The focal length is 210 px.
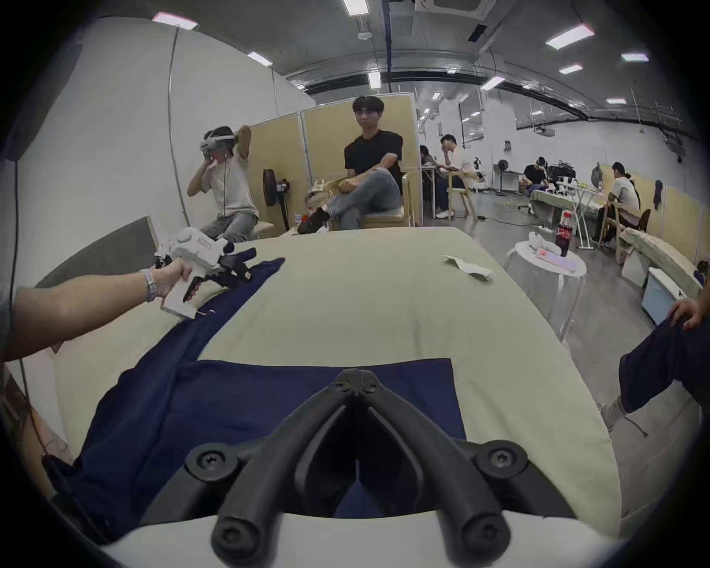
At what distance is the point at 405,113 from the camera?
4.262 feet

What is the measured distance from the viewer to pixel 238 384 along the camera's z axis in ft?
0.804

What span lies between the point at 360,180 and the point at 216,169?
1.063 meters

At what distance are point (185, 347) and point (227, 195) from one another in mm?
1356

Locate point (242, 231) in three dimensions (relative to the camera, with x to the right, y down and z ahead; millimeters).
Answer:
(-732, -342, 1222)

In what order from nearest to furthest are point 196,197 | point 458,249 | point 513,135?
point 458,249 → point 196,197 → point 513,135

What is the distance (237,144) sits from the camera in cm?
115.0

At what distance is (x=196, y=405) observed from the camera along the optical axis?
20.1 cm

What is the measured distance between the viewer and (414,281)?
0.470 meters

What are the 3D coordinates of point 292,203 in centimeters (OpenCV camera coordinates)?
(-59.1, -75.8, 184.1)

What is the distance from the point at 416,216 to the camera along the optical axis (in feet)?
5.264

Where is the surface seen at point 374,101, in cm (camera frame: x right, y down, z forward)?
(13.0, -121.7, 105.2)

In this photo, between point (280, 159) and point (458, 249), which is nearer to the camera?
point (458, 249)

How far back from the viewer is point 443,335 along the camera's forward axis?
311 mm

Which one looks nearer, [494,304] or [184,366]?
[184,366]

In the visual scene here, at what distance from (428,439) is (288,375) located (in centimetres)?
25.1

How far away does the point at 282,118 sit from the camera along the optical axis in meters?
1.484

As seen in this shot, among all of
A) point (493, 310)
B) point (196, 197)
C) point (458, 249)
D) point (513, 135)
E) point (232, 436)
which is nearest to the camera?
point (232, 436)

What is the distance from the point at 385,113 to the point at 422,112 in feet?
19.035

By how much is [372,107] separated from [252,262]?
125.0 cm

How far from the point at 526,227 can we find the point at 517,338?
3.110 meters

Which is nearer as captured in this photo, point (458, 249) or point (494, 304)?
point (494, 304)

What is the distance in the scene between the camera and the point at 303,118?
1.482 metres
